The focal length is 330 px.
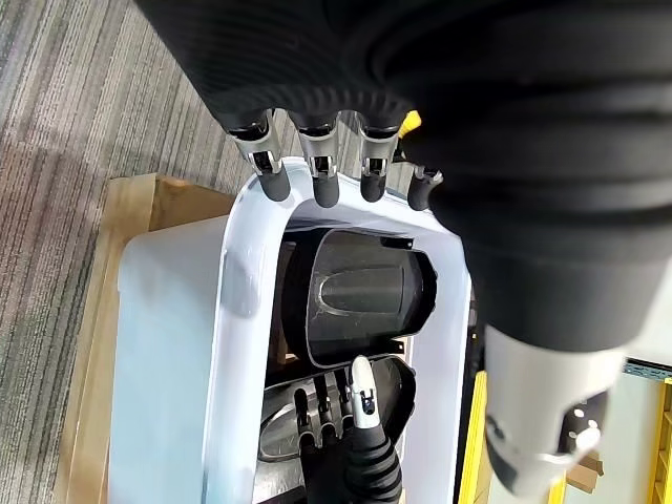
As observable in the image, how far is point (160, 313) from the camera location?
27.3 cm

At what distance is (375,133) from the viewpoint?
13.2cm

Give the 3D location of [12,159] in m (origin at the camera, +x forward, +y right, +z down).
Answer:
(0.408, -0.415, -0.141)

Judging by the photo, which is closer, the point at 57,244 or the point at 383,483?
the point at 383,483

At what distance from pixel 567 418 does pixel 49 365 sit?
1.956 feet

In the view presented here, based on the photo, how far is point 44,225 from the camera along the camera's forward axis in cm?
43.5

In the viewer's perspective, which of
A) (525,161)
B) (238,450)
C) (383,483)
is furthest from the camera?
(383,483)

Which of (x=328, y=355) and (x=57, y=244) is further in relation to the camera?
(x=57, y=244)

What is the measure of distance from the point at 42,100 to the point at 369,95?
0.558 m

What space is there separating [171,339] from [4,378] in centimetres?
34.9

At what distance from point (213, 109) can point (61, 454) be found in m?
0.584

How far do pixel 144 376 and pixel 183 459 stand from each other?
9.1cm

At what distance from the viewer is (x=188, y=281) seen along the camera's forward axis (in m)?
0.247

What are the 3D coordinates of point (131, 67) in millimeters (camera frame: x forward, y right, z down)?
(490, -315, -304)

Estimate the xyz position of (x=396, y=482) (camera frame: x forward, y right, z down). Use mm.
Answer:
(233, 38, 150)

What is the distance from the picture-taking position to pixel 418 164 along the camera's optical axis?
0.070m

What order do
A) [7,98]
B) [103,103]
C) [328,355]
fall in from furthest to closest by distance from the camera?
1. [103,103]
2. [7,98]
3. [328,355]

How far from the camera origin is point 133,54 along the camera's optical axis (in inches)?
19.31

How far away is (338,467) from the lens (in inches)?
10.00

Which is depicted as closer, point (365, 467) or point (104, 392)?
point (365, 467)

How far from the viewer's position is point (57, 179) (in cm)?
44.0

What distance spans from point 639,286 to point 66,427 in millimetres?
614

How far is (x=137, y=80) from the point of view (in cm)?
49.7
